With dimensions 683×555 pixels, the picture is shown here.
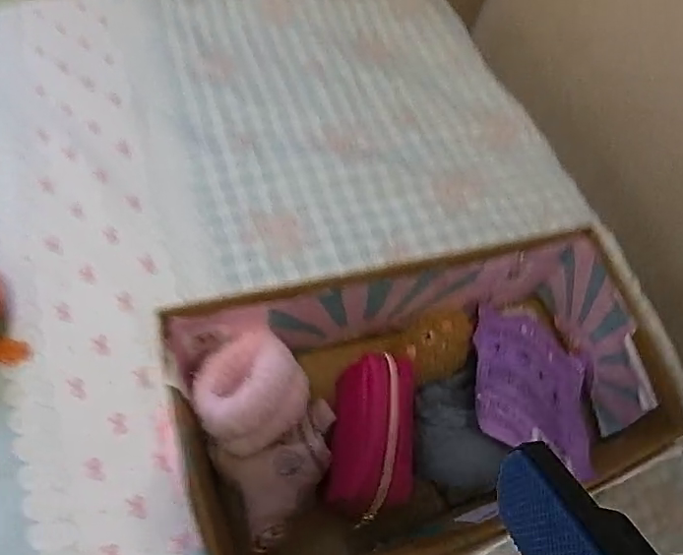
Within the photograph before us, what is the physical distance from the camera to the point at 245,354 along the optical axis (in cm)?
34.6

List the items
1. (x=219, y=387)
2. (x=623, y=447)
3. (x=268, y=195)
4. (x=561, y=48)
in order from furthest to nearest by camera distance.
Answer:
(x=561, y=48), (x=268, y=195), (x=623, y=447), (x=219, y=387)

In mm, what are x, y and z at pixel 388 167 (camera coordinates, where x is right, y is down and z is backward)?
(43, -97, -533)

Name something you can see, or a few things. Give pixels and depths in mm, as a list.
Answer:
- purple packet [532, 389]: 370 mm
- pink fluffy roll [252, 394]: 328 mm
- magenta zip pouch [375, 438]: 340 mm
- bed [70, 143]: 479 mm

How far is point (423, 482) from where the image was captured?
1.273 feet

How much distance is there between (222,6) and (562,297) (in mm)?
458

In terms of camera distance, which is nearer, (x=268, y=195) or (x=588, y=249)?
(x=588, y=249)

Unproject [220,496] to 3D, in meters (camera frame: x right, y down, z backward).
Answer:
(-0.068, 0.129, -0.336)

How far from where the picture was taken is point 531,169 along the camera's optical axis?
575 millimetres

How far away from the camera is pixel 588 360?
431 millimetres

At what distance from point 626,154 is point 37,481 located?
2.315 ft

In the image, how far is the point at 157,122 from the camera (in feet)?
1.672

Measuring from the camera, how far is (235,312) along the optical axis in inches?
13.29

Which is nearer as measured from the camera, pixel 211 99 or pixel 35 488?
pixel 35 488

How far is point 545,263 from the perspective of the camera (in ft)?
1.406

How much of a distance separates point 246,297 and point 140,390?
0.118m

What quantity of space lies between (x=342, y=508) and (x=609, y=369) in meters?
0.216

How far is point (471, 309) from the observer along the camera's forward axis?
43.9 centimetres
